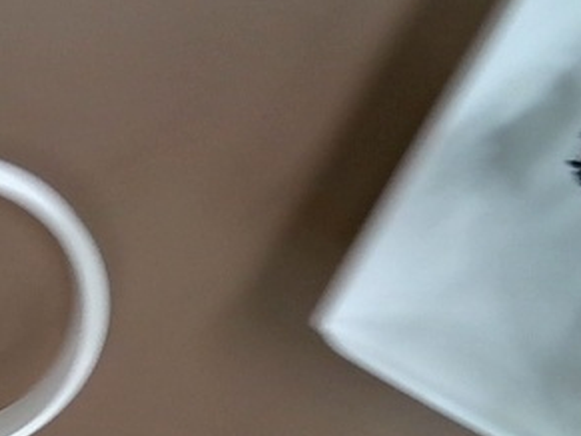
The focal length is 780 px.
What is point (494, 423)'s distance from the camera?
0.480 m

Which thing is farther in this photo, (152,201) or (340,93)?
(340,93)

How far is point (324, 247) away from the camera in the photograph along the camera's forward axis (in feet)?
1.546

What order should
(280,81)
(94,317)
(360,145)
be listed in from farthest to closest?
1. (360,145)
2. (280,81)
3. (94,317)

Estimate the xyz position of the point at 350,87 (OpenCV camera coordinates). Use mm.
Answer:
(31, -73, 449)

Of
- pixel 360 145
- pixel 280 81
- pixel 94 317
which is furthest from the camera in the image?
pixel 360 145

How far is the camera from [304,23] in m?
0.424

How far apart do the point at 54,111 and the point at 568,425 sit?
0.356m

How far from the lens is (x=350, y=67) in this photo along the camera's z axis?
445mm

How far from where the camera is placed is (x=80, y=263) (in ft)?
1.264

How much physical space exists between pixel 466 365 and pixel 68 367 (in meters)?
0.232

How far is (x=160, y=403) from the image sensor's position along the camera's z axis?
1.469ft

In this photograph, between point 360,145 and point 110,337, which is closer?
point 110,337

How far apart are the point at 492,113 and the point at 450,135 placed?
0.079 feet

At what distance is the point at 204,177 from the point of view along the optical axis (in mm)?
421

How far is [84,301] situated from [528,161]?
0.824ft

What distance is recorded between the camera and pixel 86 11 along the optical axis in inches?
14.43

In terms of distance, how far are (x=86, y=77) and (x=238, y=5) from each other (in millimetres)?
88

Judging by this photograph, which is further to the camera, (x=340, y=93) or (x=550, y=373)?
(x=550, y=373)

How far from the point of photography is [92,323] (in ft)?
1.309

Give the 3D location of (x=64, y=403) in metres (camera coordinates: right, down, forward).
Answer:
(-0.122, 0.100, 0.402)

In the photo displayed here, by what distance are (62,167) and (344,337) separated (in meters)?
0.182

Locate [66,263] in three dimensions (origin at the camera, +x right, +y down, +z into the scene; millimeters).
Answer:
(-118, 24, 396)
